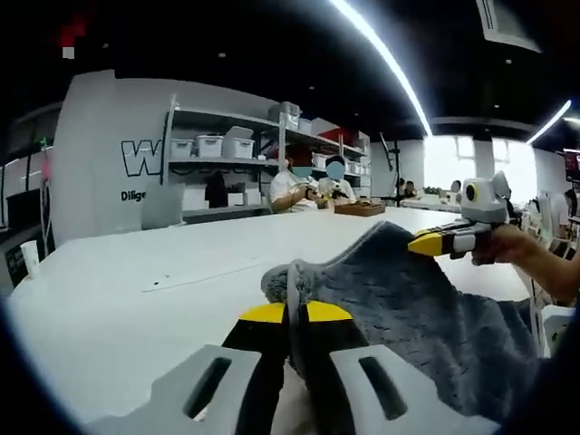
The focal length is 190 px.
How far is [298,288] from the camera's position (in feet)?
0.359

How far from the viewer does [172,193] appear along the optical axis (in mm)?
1496

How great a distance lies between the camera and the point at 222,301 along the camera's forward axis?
0.259 m

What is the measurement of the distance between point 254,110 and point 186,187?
175.9 cm

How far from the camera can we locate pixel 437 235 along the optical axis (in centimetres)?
19.8

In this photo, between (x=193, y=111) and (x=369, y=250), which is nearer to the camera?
(x=369, y=250)

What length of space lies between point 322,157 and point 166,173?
2.511 metres

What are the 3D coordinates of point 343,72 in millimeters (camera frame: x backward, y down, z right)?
(-2433, -2393, 827)

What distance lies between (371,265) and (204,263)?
361mm

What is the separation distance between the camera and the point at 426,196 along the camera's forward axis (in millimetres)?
2903

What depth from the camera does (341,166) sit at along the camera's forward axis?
222.5 centimetres

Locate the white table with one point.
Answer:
(136,308)

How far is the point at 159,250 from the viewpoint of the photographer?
46.0 cm

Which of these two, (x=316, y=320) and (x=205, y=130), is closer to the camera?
(x=316, y=320)

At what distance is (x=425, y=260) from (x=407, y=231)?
1.94 inches

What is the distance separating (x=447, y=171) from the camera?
160.46 inches

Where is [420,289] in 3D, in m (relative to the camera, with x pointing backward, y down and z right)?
(-0.178, 0.085, 0.149)

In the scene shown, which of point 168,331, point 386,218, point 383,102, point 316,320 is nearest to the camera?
point 316,320

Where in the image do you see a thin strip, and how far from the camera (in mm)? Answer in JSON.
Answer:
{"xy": [188, 282], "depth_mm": 305}

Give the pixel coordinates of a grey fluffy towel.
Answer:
(426, 317)
